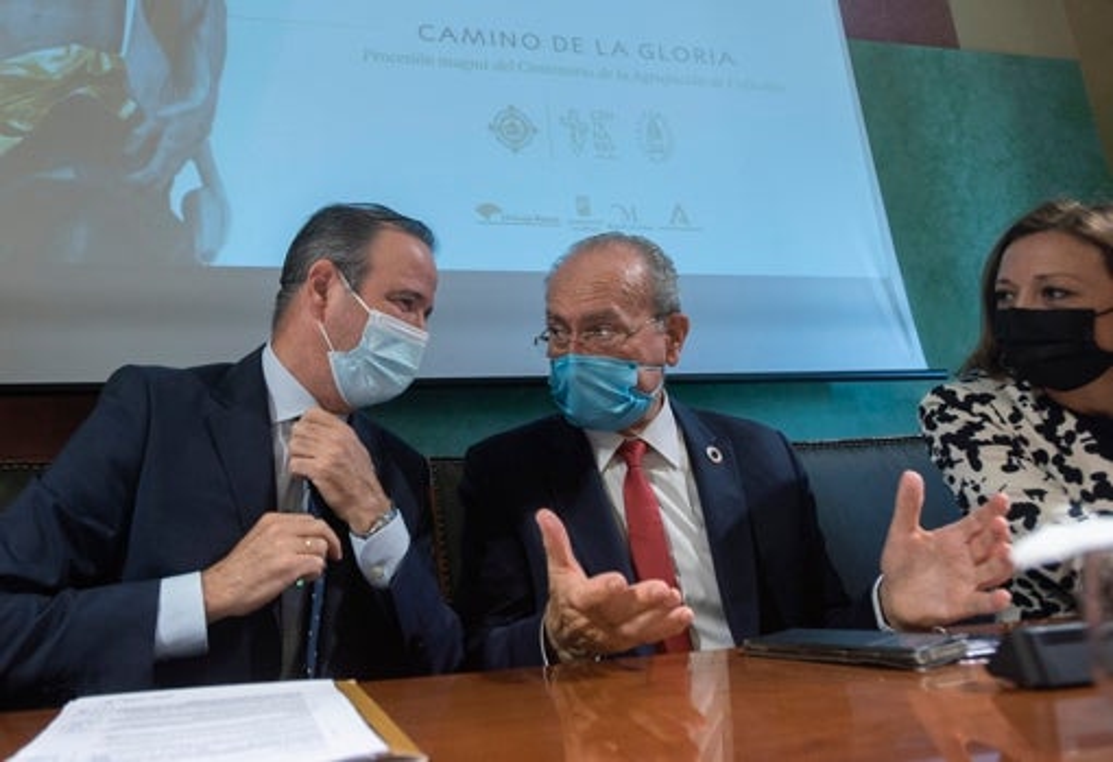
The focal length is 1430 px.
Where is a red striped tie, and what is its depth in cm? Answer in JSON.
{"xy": [647, 531], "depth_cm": 165.3}
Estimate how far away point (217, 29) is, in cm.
198.2
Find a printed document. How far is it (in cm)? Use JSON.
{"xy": [212, 728], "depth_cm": 101.3}
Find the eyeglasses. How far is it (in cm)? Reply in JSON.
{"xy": [590, 337], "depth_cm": 175.2}
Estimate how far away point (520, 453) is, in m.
1.730
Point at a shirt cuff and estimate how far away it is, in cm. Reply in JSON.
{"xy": [182, 618], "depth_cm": 133.4}
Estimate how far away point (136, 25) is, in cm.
193.8
